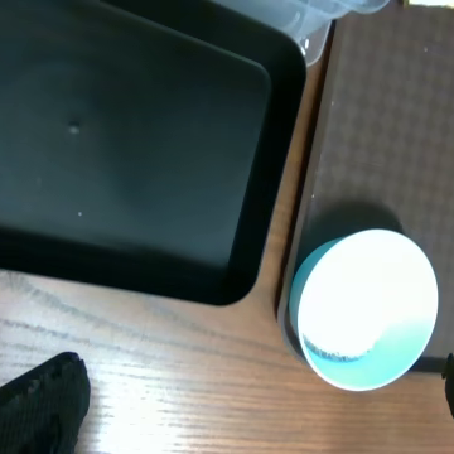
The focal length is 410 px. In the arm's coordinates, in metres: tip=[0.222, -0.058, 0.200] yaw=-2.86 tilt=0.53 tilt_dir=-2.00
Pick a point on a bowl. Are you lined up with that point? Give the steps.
Bowl: pixel (365, 307)
Spot straight below the gripper: (155, 257)
Error right in the image ≈ 0.164 m
Error up in the image ≈ -0.044 m
Image right, in the arm's axes = (cos(yaw), sin(yaw)) = (cos(-2.86), sin(-2.86)) = (-0.961, -0.278)
Image up, in the arm's axes = (-sin(yaw), cos(yaw)) = (0.278, -0.961)
Move = error right * image right + error up * image up = 0.164 * (-0.961, -0.278) + (-0.044) * (0.278, -0.961) = (-0.170, -0.003) m
New position = tip + move = (0.222, -0.058) + (-0.170, -0.003) = (0.052, -0.061) m
Length of the move = sqrt((-0.170)^2 + (-0.003)^2) = 0.170 m
Lined up (within 0.02 m)? 0.170 >= 0.02, so no
